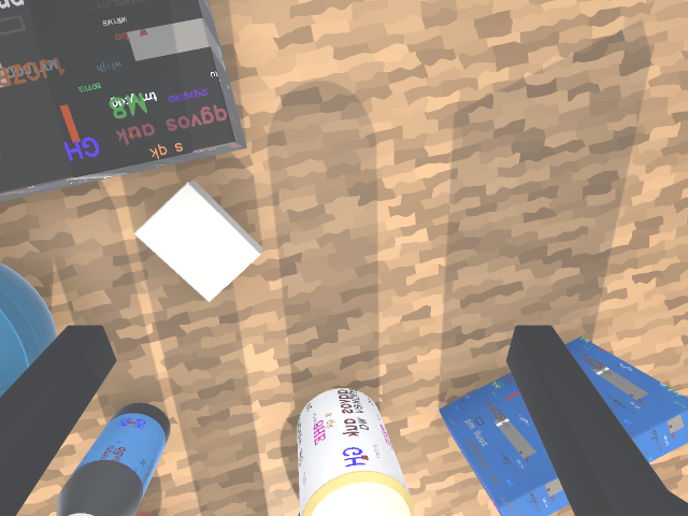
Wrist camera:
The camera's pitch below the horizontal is 76 degrees.
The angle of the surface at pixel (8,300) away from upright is 2 degrees.
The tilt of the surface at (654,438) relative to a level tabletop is 0 degrees.
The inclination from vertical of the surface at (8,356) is 90 degrees.
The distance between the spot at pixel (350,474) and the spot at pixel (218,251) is 17 cm.
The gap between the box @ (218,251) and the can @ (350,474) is 12 cm.
